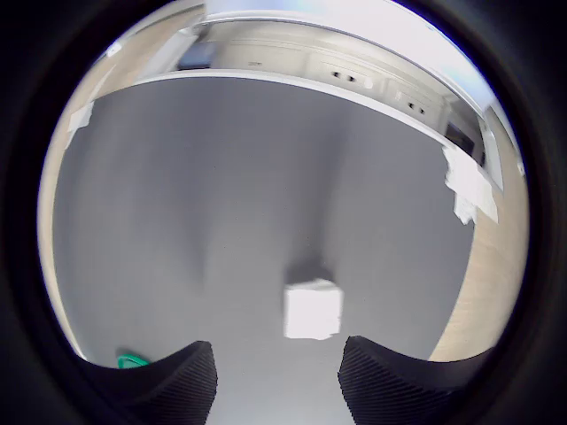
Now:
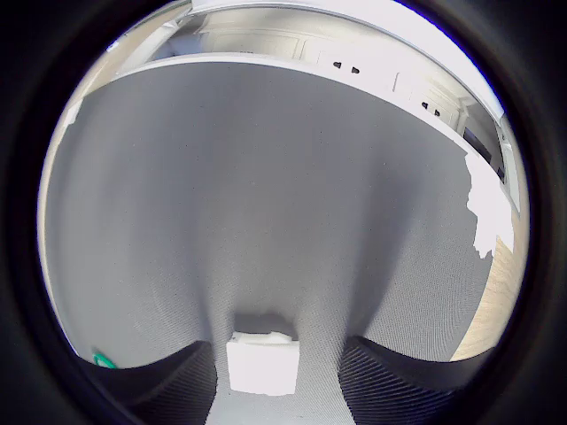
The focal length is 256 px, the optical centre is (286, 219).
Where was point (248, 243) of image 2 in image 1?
[302, 214]
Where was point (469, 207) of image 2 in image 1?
[447, 185]
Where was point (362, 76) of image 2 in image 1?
[357, 84]
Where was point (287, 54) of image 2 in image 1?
[292, 65]
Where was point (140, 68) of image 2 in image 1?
[174, 75]
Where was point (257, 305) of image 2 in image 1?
[310, 259]
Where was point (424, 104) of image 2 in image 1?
[411, 105]
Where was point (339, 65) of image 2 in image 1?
[337, 74]
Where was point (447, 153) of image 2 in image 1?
[429, 148]
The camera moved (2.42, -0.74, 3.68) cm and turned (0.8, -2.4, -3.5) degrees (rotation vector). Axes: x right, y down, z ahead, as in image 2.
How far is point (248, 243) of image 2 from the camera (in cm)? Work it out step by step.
Same point in image 1: (302, 214)
Lens distortion: small
Without the rotation = (302, 214) rotated by (-0.8, 2.4, 3.5) degrees = (313, 219)
Disparity in x = 313 - 248 = 65 px
Pixels from centre = 313 - 286 = 27 px
Depth = (focal length * move right - pixels from centre * move ahead) / disparity = (256 * 2.42 - 27 * 3.68) / 65 = (619.52 - 99.36) / 65 = 520.16 / 65 = 8.0 cm
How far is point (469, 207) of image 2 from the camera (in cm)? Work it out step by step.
Same point in image 1: (447, 185)
Lens distortion: too large to triangulate
Depth: about 7.6 cm
